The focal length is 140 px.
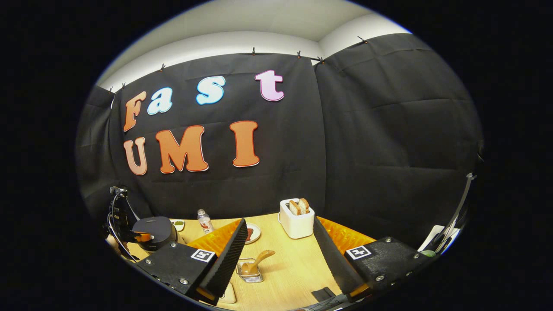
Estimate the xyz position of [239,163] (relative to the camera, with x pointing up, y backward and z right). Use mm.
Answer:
(-34, -821, -232)

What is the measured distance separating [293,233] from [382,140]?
2.283ft

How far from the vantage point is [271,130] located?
854 mm

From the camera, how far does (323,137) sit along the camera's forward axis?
95.8 cm

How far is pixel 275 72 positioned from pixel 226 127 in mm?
583

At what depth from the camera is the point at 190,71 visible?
2.100ft

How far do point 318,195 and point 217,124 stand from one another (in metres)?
0.917

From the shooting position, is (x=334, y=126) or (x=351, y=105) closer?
(x=351, y=105)

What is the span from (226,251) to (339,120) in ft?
3.142

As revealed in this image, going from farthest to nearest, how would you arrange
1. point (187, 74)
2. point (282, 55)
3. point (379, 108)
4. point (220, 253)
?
1. point (282, 55)
2. point (187, 74)
3. point (379, 108)
4. point (220, 253)

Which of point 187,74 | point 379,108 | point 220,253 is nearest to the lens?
point 220,253

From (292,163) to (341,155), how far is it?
33.5 cm

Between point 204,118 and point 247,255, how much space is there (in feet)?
2.846

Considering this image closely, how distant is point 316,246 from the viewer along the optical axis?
0.457m

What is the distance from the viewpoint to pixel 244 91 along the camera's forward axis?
775mm

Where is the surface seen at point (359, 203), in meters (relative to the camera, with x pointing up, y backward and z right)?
(-0.317, -0.710, 0.511)

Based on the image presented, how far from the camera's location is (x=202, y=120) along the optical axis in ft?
2.367

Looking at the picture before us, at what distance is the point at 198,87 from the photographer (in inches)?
26.79

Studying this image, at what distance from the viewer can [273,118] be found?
2.795 ft

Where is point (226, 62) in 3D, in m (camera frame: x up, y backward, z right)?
(0.796, -0.705, -0.374)

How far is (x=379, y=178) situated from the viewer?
0.601 metres

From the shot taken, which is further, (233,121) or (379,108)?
(233,121)

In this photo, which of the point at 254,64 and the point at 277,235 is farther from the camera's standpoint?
the point at 254,64
